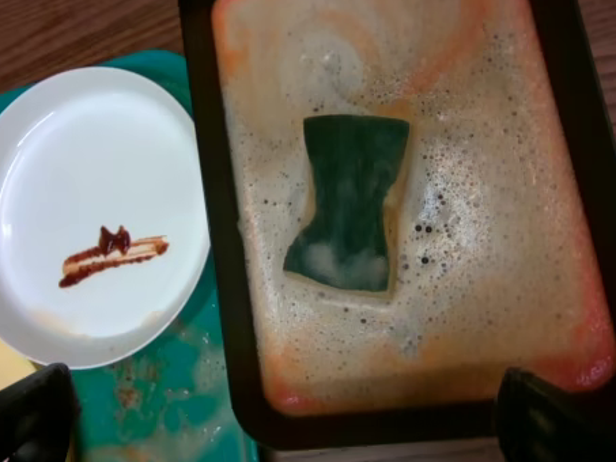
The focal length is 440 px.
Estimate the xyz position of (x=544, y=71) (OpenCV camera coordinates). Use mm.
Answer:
(120, -81, 228)

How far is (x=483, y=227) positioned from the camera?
0.227m

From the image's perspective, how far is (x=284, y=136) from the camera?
0.835 feet

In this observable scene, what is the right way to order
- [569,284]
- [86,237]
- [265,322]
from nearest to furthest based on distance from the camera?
[569,284] < [265,322] < [86,237]

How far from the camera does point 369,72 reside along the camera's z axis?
248mm

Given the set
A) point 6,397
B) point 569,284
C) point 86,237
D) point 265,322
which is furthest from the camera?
point 86,237

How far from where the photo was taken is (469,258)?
22.7 cm

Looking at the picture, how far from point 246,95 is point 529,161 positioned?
6.22 inches

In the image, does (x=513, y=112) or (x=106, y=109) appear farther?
(x=106, y=109)

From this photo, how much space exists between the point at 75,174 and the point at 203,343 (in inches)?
5.65

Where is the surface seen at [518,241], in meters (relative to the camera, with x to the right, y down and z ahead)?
(0.104, 0.005, 0.223)

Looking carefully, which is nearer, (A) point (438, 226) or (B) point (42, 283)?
(A) point (438, 226)

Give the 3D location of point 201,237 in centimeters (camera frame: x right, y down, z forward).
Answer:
(-6.4, 0.4, 26.3)

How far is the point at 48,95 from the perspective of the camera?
29.1 centimetres

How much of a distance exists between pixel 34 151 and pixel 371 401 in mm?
274

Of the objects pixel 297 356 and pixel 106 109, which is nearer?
pixel 297 356

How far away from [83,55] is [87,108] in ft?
0.145

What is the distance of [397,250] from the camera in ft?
0.766

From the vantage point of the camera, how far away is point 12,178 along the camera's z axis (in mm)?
297

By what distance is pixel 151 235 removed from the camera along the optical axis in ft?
0.890

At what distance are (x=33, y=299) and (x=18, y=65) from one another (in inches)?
6.89

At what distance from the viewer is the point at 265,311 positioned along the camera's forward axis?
246mm
